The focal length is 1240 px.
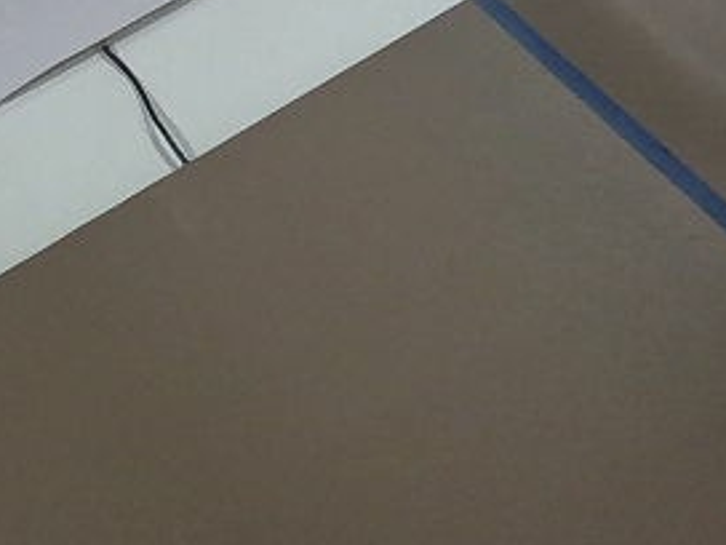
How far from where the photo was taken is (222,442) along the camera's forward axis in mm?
513

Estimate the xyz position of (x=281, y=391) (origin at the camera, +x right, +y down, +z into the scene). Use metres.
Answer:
(-0.034, 0.050, 0.522)

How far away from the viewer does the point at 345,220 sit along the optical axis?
56.5 cm

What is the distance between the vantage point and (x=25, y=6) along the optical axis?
2.632 feet

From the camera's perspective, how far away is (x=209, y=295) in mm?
552

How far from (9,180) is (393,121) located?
266mm

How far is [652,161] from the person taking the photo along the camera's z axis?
564 millimetres

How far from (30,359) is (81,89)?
0.270 m

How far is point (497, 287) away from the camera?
0.538m

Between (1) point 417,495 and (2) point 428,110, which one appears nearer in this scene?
(1) point 417,495

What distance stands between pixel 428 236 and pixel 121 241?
0.142 m

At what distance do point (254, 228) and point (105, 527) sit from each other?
15.3 cm

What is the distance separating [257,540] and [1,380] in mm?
141

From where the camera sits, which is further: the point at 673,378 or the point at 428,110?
the point at 428,110

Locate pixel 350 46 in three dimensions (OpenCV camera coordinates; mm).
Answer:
(-8, -137, 759)

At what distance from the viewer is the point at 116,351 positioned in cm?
54.0

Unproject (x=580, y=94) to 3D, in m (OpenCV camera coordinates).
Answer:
(0.100, -0.082, 0.588)

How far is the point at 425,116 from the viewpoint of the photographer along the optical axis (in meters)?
0.591

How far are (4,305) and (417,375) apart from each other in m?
0.193

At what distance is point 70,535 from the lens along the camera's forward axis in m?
0.497
